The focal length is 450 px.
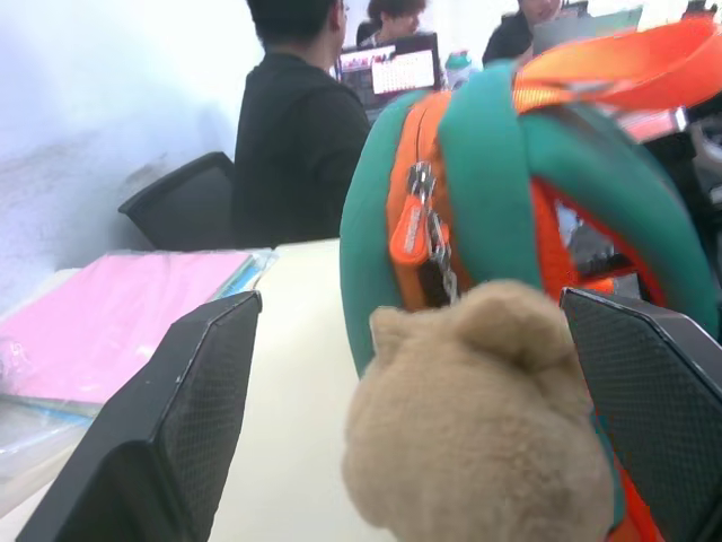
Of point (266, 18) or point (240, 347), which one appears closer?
point (240, 347)

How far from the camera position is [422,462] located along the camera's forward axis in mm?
102

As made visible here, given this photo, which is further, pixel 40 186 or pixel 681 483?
pixel 40 186

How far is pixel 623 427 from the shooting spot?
0.270ft

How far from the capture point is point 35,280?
0.686 metres

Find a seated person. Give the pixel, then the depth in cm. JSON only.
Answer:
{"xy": [297, 136], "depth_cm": 81.7}

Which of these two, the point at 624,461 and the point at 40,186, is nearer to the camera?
the point at 624,461

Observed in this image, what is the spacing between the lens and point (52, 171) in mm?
735

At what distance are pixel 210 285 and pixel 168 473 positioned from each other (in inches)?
21.06

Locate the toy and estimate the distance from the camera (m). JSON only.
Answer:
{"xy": [478, 434], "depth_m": 0.099}

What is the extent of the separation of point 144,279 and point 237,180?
12.61 inches

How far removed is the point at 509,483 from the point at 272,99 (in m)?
0.835

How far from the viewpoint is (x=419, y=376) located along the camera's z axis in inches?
4.42

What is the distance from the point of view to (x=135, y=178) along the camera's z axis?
0.883m

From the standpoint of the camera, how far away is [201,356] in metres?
0.070

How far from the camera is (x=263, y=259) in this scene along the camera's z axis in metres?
0.657

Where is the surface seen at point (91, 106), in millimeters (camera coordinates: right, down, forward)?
(-495, -305, 808)

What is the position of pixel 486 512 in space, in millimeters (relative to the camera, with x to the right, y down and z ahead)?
(27, 51, 94)

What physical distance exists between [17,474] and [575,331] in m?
0.452
